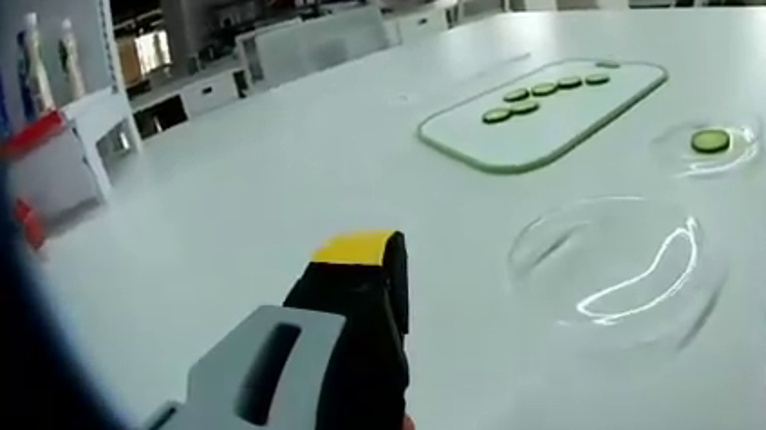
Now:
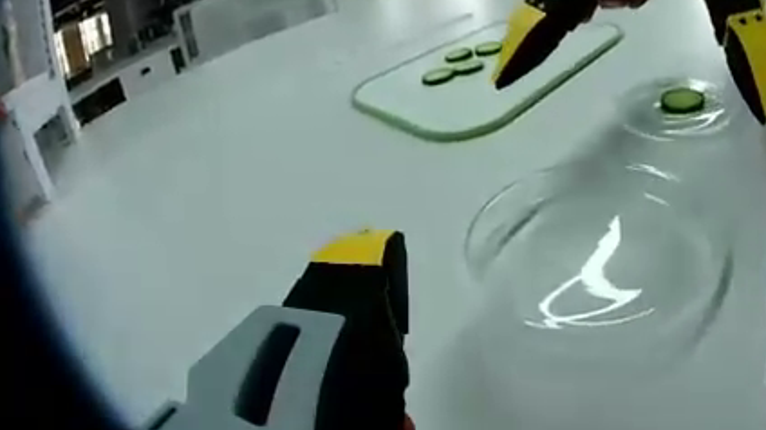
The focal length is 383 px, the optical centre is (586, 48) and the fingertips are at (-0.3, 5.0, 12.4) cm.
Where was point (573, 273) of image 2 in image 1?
[602, 288]
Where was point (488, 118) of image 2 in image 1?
[541, 153]
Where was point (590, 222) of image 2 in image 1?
[622, 246]
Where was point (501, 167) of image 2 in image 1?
[549, 196]
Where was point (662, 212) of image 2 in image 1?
[684, 240]
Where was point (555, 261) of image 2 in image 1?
[589, 276]
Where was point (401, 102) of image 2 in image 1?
[462, 137]
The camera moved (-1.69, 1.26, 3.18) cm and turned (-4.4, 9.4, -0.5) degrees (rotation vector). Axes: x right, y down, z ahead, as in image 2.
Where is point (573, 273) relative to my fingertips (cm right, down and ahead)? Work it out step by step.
Match in image 1: (602, 288)
Lens distortion: too large to triangulate
Estimated depth ~ 14.5 cm
Right of the camera ~ -0.6 cm
Down from the camera ~ 9.7 cm
Offset = (right, down, depth) - fingertips = (-0.6, 9.7, 14.5) - (-0.3, 5.0, 12.4) = (-0.3, 4.7, 2.1) cm
Between the fingers? no
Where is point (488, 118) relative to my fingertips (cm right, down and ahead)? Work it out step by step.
Match in image 1: (541, 153)
Lens distortion: too large to triangulate
Estimated depth ~ 27.6 cm
Right of the camera ~ -7.3 cm
Down from the camera ~ 5.2 cm
Offset = (right, down, depth) - fingertips = (-7.3, 5.2, 27.6) - (-0.3, 5.0, 12.4) = (-7.0, 0.2, 15.2) cm
Between the fingers? no
